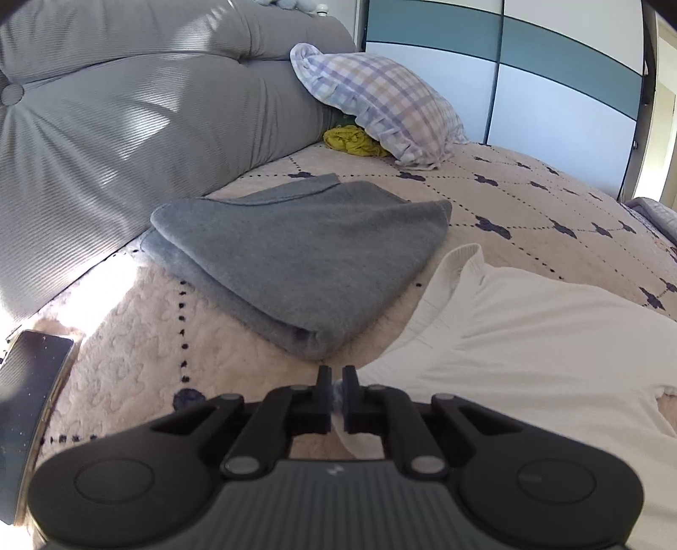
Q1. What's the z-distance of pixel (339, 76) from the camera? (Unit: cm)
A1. 60.2

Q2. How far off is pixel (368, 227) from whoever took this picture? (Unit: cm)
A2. 32.2

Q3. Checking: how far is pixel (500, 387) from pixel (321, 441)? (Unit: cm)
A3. 11.9

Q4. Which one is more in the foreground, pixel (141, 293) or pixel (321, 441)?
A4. pixel (321, 441)

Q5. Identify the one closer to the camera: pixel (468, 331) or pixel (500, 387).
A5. pixel (500, 387)

